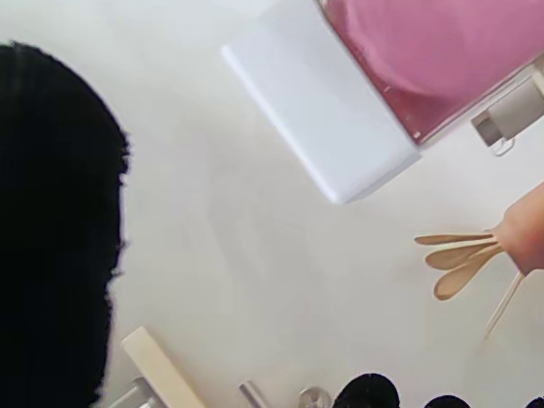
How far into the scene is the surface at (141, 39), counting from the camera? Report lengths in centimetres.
55.9 cm.
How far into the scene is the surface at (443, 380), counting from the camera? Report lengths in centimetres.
46.5 cm.
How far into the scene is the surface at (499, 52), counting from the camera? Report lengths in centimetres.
14.3 cm.
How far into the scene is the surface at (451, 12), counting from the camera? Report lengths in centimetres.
14.3 cm.
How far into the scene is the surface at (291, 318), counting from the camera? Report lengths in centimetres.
50.7 cm.
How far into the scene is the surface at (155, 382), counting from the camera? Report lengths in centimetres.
54.0 cm.
